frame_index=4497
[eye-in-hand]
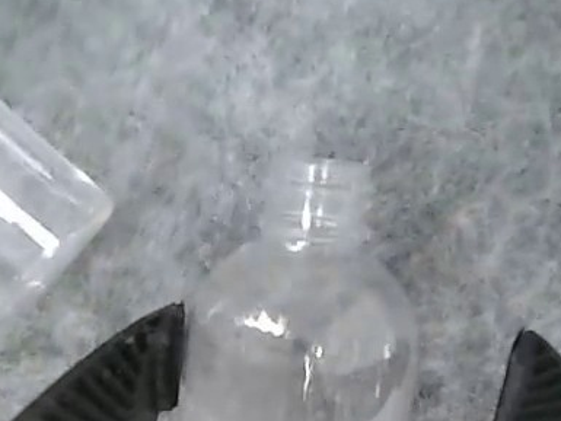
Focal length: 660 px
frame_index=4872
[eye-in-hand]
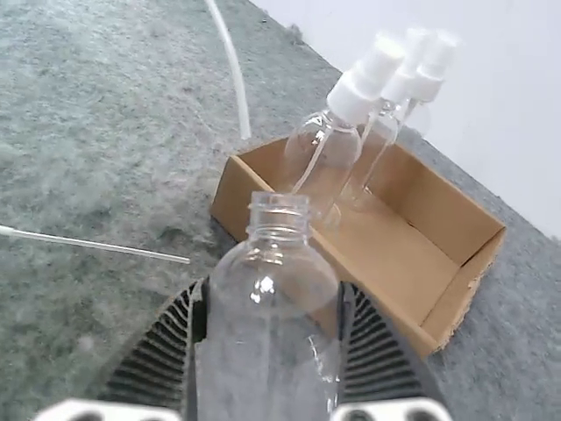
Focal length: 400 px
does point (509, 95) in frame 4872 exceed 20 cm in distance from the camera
Yes
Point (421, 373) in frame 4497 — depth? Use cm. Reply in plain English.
It's 16 cm away.
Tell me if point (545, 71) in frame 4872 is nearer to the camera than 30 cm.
No
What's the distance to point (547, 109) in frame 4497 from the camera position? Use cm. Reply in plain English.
15 cm, roughly.
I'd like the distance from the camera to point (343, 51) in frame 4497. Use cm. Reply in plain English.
Estimated at 15 cm.
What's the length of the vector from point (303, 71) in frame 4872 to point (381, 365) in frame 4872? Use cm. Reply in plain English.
approx 42 cm
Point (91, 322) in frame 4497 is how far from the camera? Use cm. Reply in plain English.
Approximately 15 cm.
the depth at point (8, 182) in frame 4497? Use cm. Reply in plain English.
Somewhere near 14 cm.
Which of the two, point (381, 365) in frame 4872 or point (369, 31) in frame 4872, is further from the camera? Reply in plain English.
I'd go with point (369, 31) in frame 4872.
